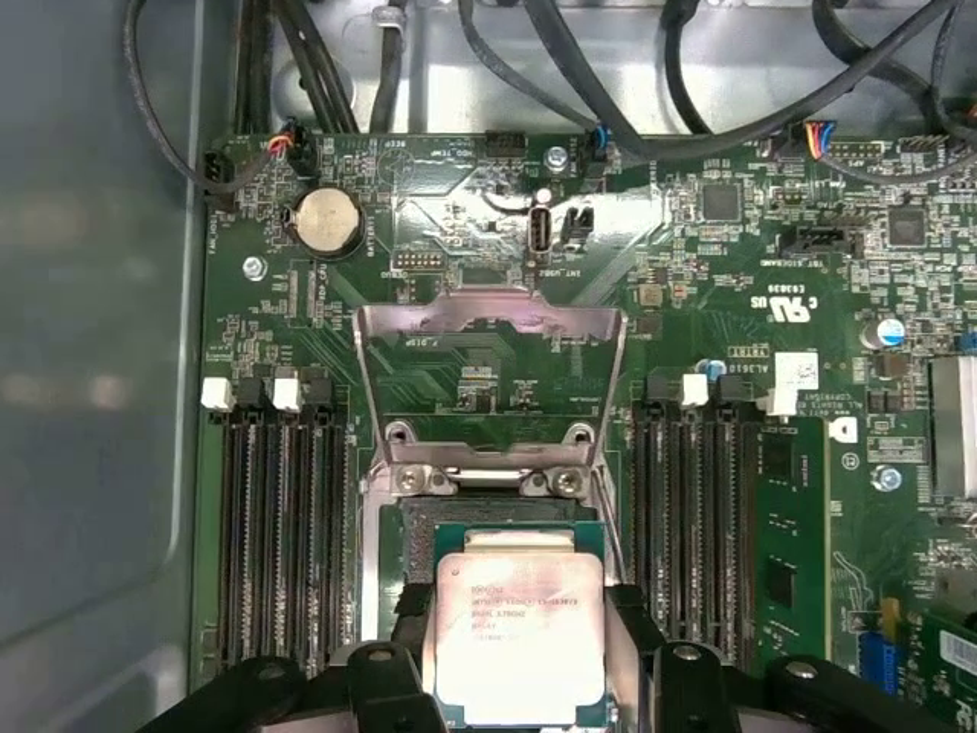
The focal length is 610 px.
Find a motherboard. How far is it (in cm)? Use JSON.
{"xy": [707, 358], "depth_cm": 18.6}
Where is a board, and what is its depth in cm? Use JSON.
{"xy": [710, 252], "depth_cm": 18.8}
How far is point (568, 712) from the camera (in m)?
0.152
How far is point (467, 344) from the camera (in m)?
0.187
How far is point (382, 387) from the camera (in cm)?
18.7
